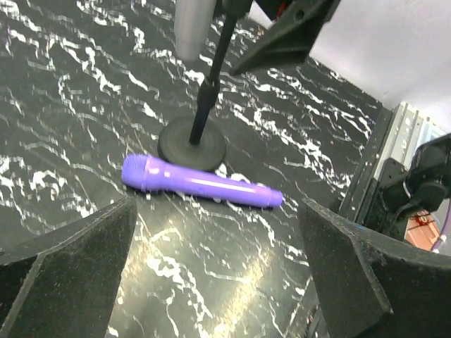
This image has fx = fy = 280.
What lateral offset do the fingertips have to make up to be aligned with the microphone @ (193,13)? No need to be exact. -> 0.02 m to the left.
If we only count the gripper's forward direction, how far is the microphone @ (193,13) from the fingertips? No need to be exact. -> 0.16 m.
